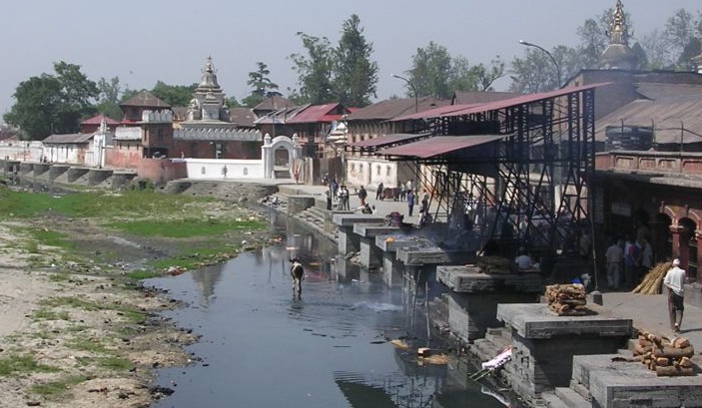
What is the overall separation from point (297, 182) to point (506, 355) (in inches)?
2197

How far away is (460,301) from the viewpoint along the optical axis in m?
24.4

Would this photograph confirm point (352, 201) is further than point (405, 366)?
Yes

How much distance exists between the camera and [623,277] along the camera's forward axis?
24654mm

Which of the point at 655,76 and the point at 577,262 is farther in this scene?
the point at 655,76

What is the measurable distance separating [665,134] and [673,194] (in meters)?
7.26

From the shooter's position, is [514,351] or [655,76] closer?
[514,351]

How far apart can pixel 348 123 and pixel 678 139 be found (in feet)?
170

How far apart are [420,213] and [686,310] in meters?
21.9

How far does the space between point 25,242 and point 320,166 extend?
32.9m

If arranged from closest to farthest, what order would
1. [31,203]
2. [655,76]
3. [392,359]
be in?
[392,359], [655,76], [31,203]

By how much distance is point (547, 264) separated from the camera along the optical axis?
2615 centimetres

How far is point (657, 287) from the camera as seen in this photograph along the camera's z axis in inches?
901

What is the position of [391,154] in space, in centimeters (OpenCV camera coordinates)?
(130, -159, 2894)

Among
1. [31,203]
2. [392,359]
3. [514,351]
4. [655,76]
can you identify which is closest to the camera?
[514,351]

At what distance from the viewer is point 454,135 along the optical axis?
32490 mm

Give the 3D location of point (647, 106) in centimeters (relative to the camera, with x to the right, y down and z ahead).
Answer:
(1176, -388, 3614)

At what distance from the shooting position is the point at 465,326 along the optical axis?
24210 millimetres

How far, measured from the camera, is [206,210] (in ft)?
202

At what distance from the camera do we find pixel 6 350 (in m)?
21.7

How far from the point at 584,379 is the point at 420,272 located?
47.0 ft

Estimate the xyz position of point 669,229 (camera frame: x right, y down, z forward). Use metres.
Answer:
(8.33, 0.68, 23.80)

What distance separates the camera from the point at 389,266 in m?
34.2
